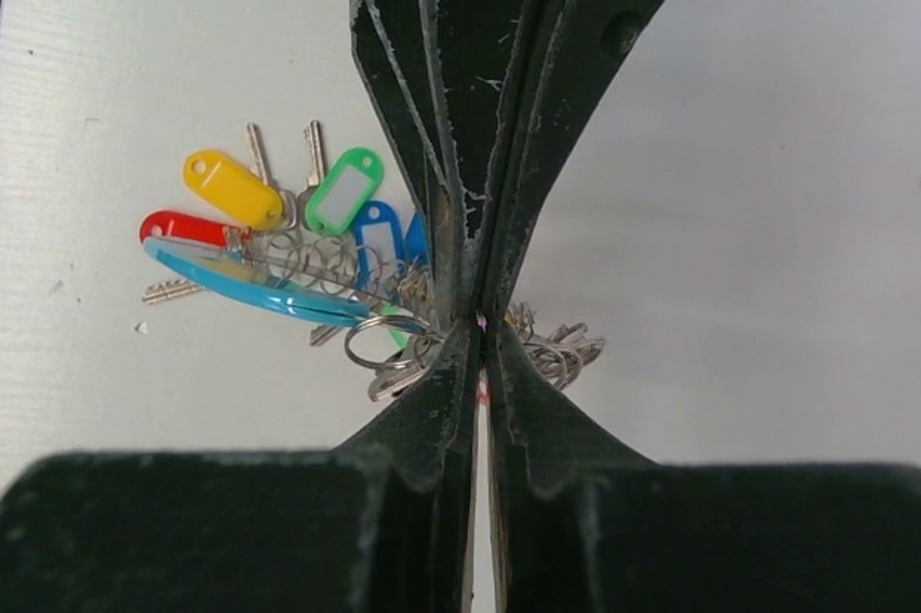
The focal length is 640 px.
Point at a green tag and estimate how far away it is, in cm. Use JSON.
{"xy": [351, 182], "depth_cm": 31.4}
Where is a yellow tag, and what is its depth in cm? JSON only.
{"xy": [219, 179], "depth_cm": 29.7}
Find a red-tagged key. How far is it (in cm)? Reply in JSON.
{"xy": [168, 224], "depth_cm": 29.4}
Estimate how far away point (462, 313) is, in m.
0.143
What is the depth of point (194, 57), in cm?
29.6
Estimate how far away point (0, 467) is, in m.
0.280
